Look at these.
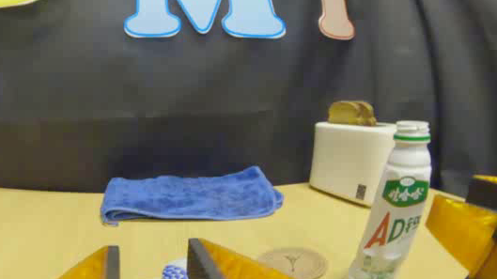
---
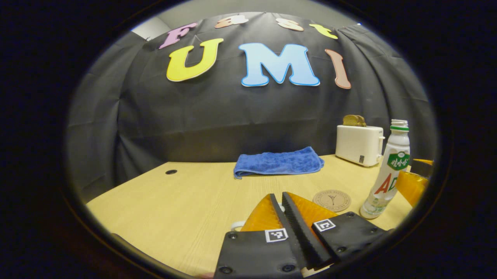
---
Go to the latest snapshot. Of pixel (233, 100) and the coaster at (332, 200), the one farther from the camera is pixel (233, 100).
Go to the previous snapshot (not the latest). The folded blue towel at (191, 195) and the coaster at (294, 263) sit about 0.30 m from each other.
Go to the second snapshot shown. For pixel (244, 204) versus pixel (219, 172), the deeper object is pixel (219, 172).
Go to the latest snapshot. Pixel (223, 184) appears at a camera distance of 0.38 m.
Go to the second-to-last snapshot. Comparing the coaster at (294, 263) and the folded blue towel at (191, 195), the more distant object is the folded blue towel.
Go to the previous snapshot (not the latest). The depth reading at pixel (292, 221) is 0.54 m.
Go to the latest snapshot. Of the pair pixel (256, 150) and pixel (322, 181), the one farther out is pixel (256, 150).
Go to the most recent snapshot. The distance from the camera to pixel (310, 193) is 0.26 m.
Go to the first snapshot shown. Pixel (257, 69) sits 0.71 m from the camera.
